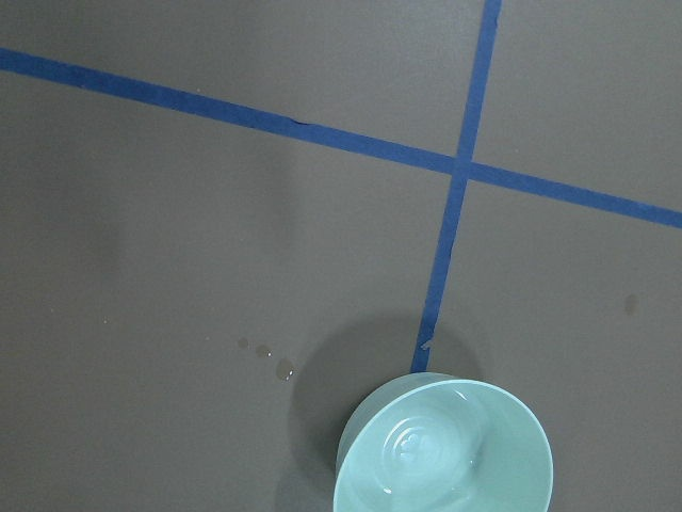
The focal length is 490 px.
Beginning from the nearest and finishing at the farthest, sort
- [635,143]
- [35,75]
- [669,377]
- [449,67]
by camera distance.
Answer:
[35,75]
[449,67]
[635,143]
[669,377]

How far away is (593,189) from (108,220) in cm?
27.6

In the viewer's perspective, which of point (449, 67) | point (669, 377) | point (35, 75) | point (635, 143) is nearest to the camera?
point (35, 75)

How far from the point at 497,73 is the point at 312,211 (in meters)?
0.131

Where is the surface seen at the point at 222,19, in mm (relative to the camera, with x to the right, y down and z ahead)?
(-60, -120, 248)

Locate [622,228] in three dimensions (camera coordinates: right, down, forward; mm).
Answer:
(175, -18, 307)

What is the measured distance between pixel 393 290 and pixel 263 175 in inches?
3.80

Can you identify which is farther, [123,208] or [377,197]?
[377,197]

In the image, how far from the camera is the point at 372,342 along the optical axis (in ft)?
0.929

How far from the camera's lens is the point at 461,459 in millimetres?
298

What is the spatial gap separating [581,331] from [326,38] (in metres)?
0.231

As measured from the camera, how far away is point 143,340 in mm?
258

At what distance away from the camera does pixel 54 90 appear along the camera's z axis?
0.779ft

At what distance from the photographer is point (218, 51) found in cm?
25.0

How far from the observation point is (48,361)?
0.821 feet

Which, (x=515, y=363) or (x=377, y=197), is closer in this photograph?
(x=377, y=197)

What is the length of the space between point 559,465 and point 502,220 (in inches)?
6.50

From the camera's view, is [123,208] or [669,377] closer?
[123,208]

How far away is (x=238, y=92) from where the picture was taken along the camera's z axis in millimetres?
254

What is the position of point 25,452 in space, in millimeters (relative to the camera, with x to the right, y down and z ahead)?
(-162, 100, 253)

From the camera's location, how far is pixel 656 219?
31.1 centimetres

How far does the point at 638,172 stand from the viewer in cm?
30.5

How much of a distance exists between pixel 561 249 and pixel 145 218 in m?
0.239
